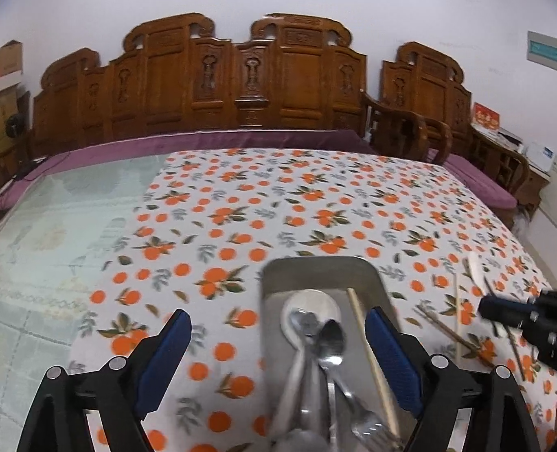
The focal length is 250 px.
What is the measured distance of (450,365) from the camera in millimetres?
58

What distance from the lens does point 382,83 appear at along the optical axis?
1143mm

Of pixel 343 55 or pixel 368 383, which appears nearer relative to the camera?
pixel 368 383

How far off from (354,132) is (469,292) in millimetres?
1103

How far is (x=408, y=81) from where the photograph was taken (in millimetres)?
1122

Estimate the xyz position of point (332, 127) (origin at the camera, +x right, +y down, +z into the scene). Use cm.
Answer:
(28.0, -51.3, 121.2)

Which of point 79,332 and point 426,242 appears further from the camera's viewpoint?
point 426,242

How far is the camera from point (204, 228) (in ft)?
1.200

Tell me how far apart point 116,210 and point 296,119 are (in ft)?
3.333

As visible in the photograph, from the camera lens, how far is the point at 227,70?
106.6 centimetres

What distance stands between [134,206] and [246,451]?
0.420 meters

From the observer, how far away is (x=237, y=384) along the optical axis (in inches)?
7.51

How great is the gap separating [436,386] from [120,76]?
1.576 meters

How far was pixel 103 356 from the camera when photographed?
0.188 m

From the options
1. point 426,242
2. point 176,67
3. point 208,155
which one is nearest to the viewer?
point 426,242

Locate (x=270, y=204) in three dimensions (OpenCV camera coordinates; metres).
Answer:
(-0.013, -0.037, 0.424)

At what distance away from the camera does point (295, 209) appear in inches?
16.46

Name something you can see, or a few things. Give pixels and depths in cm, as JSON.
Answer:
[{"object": "white spoon", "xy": [475, 267], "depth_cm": 30.6}, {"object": "carved wooden bench", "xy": [238, 77], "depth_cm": 108.5}, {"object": "fork", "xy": [373, 425], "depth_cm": 15.7}, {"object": "metal tray", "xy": [320, 271], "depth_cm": 26.1}]
